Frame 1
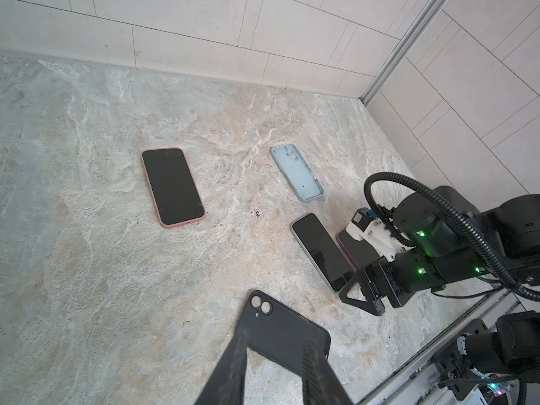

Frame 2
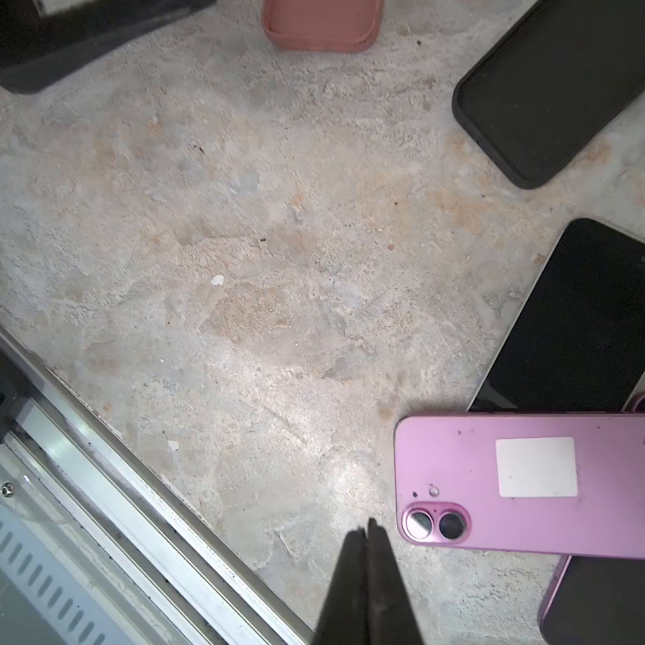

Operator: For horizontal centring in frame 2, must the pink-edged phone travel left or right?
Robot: left
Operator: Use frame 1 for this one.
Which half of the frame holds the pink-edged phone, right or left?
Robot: left
